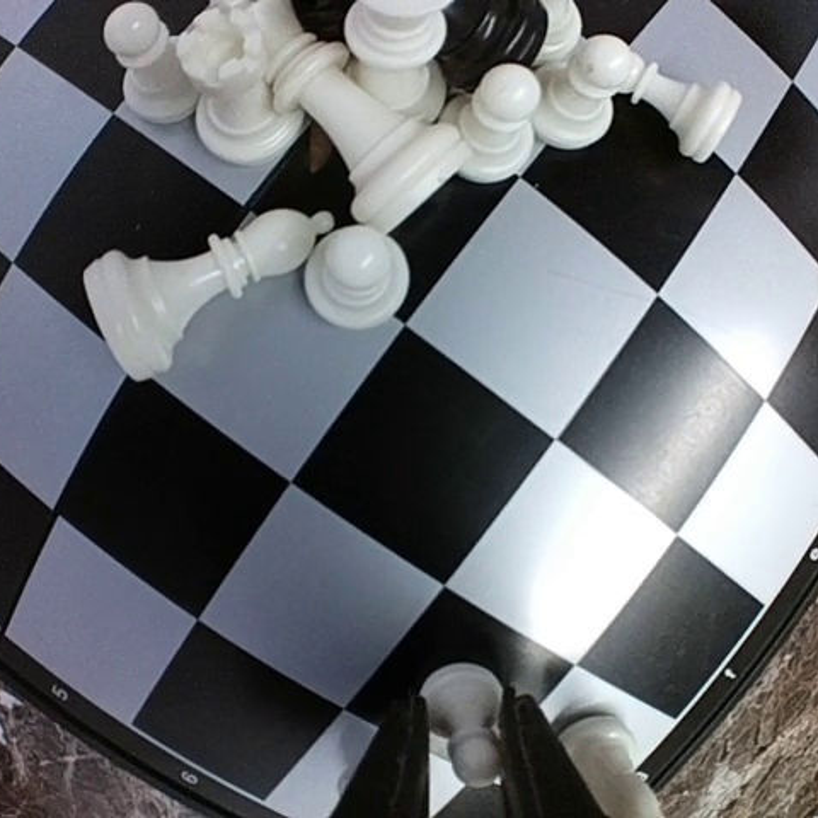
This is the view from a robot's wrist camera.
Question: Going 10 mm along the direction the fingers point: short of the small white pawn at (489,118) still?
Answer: Yes.

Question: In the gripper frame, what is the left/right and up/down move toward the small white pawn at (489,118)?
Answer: 3 mm to the right; 94 mm up.

